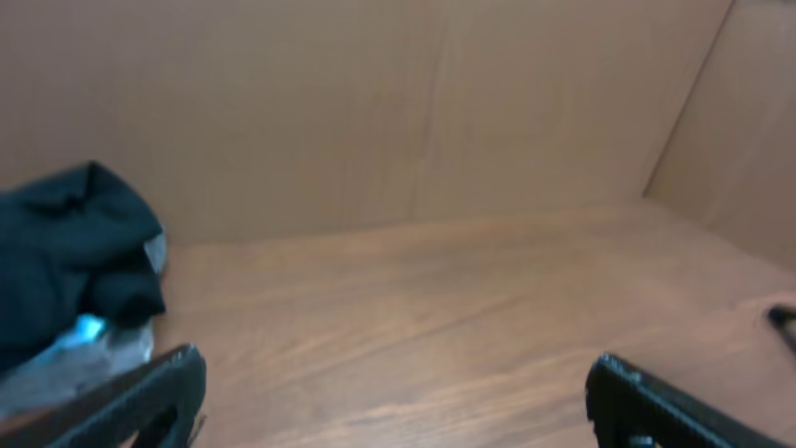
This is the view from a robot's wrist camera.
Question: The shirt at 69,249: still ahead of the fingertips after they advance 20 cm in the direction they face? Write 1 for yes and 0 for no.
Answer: 1

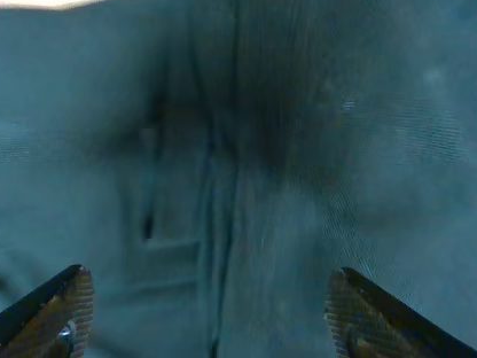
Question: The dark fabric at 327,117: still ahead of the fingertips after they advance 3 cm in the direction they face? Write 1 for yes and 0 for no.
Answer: 1

